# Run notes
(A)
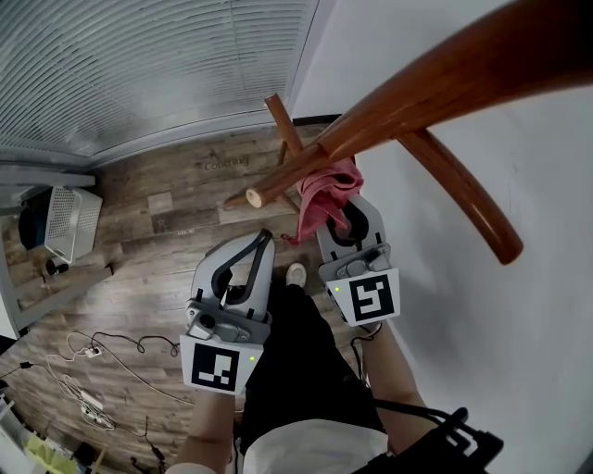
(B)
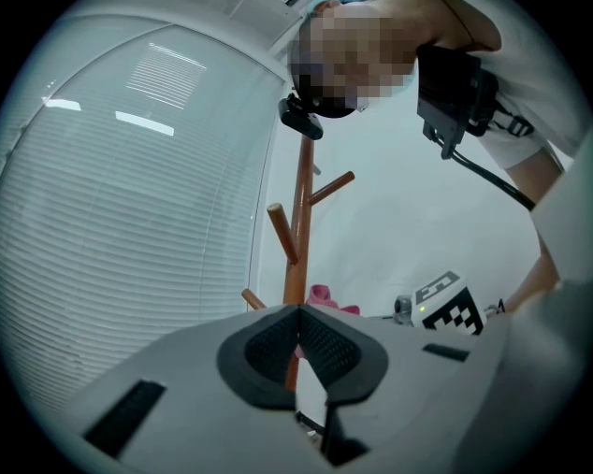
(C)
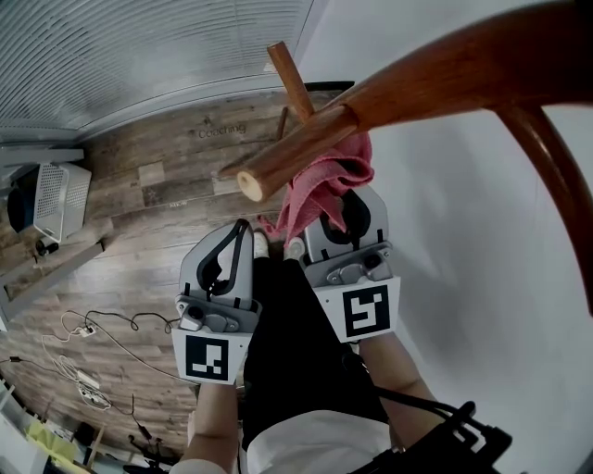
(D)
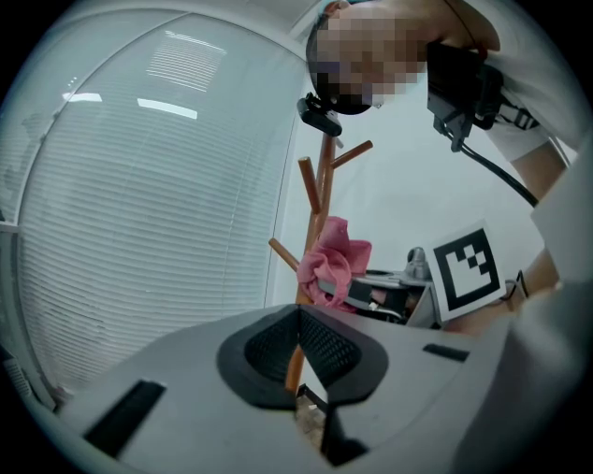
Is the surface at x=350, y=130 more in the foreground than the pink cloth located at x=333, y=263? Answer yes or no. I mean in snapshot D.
No.

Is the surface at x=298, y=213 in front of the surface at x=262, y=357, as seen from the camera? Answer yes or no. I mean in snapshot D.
No.

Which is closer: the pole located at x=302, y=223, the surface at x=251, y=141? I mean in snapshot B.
the pole located at x=302, y=223

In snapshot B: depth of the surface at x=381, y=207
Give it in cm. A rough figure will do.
I'd estimate 32 cm.

